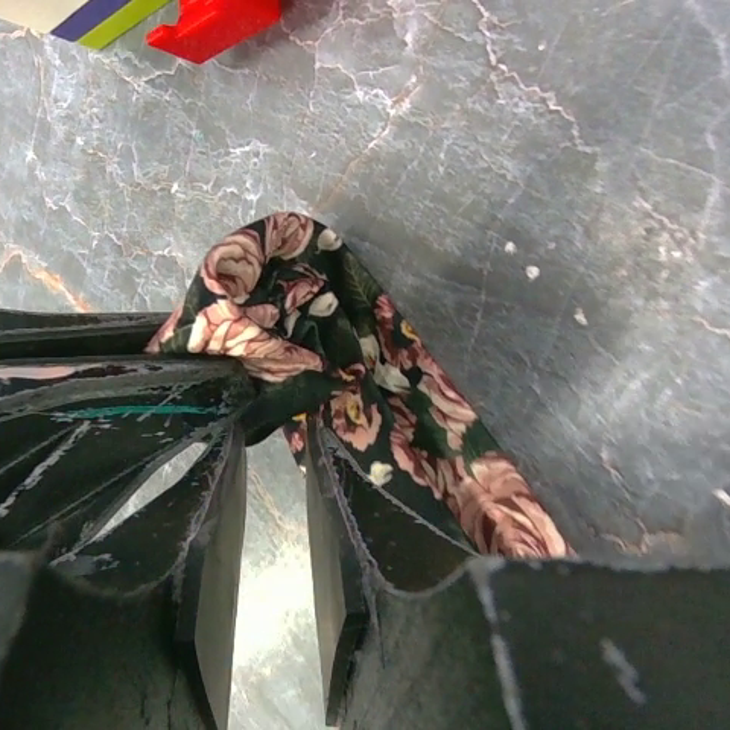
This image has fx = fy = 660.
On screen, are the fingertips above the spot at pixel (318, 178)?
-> no
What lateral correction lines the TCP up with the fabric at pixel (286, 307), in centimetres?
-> 0.3 cm right
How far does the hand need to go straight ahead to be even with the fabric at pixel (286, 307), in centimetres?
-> 2.3 cm
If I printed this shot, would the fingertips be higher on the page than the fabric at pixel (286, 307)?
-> no
